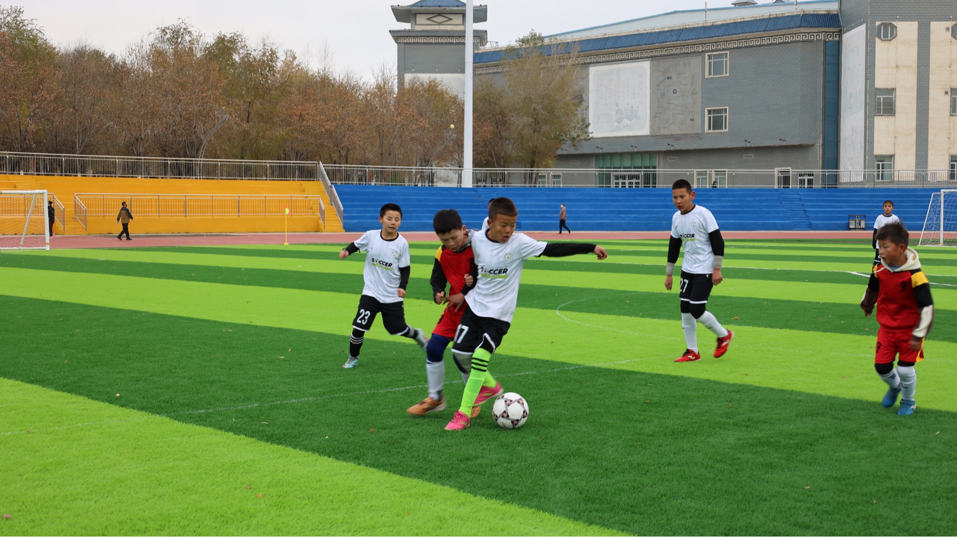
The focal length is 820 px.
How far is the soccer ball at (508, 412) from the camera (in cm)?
608.6
